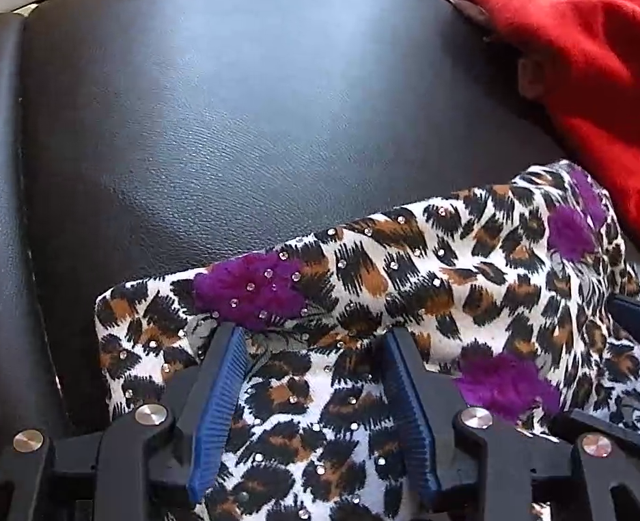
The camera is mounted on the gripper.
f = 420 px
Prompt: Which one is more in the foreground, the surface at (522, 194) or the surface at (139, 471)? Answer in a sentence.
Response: The surface at (139, 471) is nearer.

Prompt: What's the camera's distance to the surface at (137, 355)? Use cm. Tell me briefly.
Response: About 12.2cm.

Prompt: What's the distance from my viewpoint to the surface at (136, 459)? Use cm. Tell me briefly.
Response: Maybe 6.7cm.

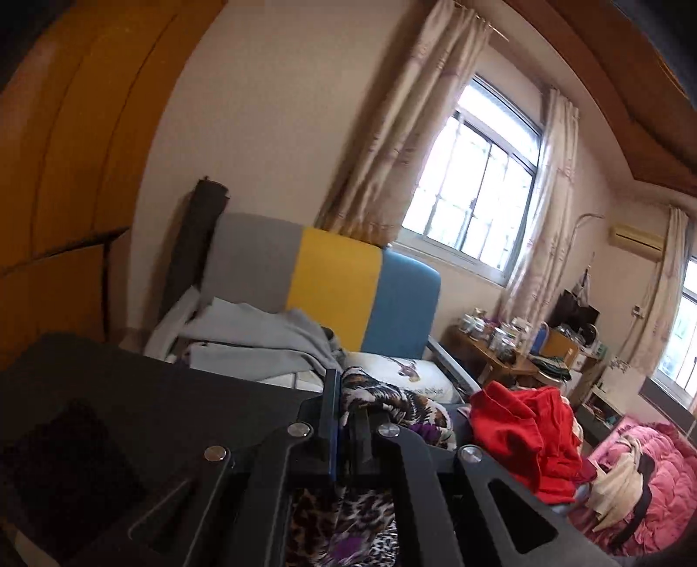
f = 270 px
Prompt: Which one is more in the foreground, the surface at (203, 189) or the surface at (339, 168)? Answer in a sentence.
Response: The surface at (203, 189) is nearer.

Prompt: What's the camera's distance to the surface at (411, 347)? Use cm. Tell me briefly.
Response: About 131.7cm.

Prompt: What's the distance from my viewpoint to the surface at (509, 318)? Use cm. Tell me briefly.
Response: Maybe 169.7cm.

